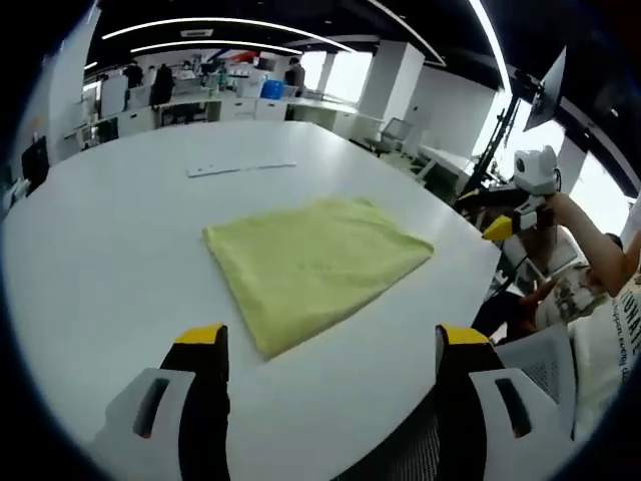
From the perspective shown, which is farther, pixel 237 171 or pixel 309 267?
pixel 237 171

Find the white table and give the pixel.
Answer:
(101, 241)

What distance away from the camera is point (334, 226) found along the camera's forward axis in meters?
0.381

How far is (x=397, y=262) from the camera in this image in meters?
0.357

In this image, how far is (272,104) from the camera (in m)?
2.036

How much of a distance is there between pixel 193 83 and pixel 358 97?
3839 millimetres

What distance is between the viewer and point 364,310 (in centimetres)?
26.5

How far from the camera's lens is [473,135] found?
132.14 inches

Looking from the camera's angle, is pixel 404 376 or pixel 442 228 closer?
pixel 404 376

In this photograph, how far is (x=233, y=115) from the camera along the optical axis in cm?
185.0

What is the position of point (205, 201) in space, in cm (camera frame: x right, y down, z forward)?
(-23.3, -6.8, 34.8)

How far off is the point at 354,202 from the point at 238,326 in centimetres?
35.7

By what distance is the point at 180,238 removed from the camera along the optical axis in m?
0.266

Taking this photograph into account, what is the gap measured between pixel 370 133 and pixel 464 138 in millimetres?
2177

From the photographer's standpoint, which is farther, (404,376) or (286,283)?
(286,283)

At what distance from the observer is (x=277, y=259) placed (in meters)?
0.288

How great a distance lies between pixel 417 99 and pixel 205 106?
449.9 centimetres

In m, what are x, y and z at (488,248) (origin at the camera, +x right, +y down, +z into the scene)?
(0.495, 0.030, 0.527)
